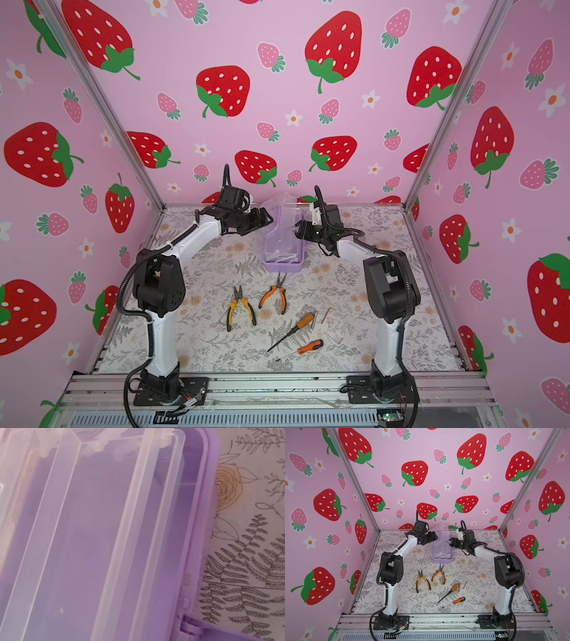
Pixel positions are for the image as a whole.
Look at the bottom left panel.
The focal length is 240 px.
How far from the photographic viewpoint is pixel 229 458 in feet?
0.75

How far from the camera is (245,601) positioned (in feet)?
0.64

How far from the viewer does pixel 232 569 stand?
0.20 metres

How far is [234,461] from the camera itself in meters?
0.23

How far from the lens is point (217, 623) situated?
0.20 metres

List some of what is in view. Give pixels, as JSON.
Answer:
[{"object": "clear inner tray", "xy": [96, 541]}]

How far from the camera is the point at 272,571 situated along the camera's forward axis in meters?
0.20

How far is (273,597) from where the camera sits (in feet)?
0.62

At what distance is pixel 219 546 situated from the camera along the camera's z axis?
210 mm
